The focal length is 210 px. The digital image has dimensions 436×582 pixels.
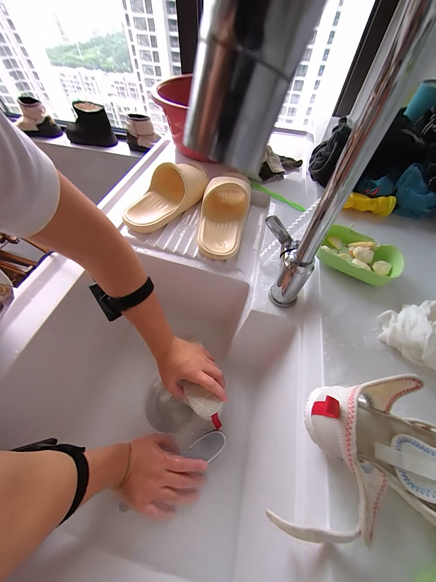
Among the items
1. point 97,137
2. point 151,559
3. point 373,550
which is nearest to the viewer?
point 373,550

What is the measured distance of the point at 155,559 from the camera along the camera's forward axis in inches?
12.16

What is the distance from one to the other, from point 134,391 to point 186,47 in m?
1.125

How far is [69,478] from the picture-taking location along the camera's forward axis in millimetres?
230

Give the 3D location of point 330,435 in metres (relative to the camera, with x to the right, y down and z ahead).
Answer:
(0.095, 0.122, 0.179)

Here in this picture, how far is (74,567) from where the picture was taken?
0.892 feet

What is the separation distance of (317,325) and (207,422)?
28.3 centimetres

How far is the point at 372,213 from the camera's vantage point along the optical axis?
40.8 cm

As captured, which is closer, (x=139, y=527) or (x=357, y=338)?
(x=357, y=338)

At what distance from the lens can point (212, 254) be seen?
414 millimetres

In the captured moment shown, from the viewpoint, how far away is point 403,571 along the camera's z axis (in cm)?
16.5

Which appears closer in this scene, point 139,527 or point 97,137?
point 139,527

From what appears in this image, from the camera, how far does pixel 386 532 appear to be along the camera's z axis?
0.176m

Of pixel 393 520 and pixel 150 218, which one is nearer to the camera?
pixel 393 520

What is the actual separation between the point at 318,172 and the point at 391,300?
0.320m

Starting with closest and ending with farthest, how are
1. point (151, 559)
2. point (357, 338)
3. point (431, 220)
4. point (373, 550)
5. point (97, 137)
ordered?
point (373, 550), point (357, 338), point (151, 559), point (431, 220), point (97, 137)

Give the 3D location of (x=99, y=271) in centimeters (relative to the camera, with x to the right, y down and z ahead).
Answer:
(-15.2, -2.5, 27.0)

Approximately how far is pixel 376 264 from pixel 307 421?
255 millimetres

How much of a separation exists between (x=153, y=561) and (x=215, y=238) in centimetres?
52.1

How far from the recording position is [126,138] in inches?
39.45

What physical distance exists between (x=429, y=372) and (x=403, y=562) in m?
0.175

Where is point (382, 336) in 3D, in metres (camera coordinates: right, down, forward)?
(0.210, 0.057, 0.269)

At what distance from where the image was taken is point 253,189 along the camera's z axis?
1.768ft
